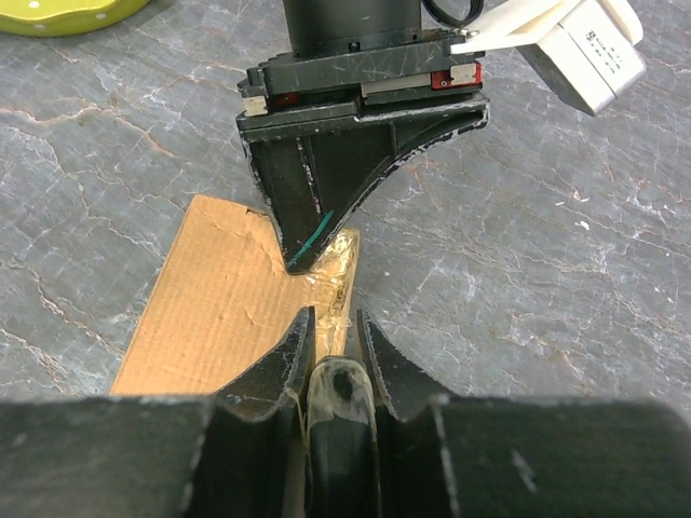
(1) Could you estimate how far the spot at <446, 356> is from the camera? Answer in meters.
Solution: The camera is separated from the spot at <446, 356> by 0.258 m.
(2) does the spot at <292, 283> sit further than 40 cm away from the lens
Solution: nope
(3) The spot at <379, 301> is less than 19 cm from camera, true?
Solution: nope
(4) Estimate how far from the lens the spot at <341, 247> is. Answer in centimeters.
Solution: The depth of the spot at <341, 247> is 22.6 cm.
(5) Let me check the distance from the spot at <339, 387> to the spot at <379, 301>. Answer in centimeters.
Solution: distance from the spot at <339, 387> to the spot at <379, 301> is roughly 18.1 cm
